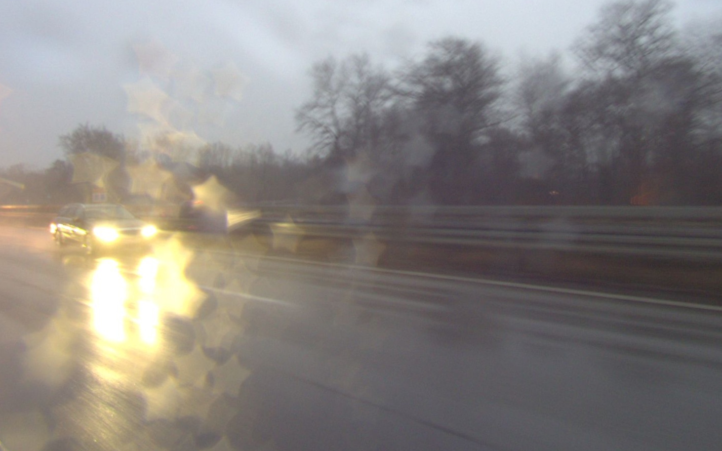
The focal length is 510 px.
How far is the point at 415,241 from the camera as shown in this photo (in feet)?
39.0

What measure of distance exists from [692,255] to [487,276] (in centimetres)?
348

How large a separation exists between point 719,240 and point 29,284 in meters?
12.3

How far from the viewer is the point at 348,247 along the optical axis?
1308cm

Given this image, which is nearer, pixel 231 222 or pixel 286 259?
pixel 286 259

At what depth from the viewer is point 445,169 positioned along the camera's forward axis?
1962 inches

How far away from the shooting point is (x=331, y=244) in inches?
533

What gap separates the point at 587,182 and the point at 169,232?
1765 cm

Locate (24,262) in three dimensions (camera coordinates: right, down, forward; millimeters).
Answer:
(-8892, 933, 13939)

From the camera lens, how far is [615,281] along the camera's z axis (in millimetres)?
8291

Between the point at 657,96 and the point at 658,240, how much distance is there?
30.2 meters

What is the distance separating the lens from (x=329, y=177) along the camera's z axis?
228 ft

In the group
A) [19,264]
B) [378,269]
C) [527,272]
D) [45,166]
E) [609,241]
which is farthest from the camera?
[19,264]

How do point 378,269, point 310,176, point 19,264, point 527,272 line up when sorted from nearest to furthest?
point 527,272 < point 378,269 < point 19,264 < point 310,176

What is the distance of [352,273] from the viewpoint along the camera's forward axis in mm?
12825

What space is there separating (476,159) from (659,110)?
47.0 ft

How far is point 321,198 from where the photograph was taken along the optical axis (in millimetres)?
72166

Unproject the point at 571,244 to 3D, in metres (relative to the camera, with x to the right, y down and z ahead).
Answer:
(3.94, 0.35, 9.30)

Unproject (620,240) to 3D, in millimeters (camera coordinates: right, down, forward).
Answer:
(4583, 253, 8724)

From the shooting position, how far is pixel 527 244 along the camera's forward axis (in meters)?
9.95

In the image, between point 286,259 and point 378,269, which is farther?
point 286,259

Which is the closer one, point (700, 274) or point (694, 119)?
point (700, 274)

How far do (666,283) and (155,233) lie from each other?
19025 millimetres
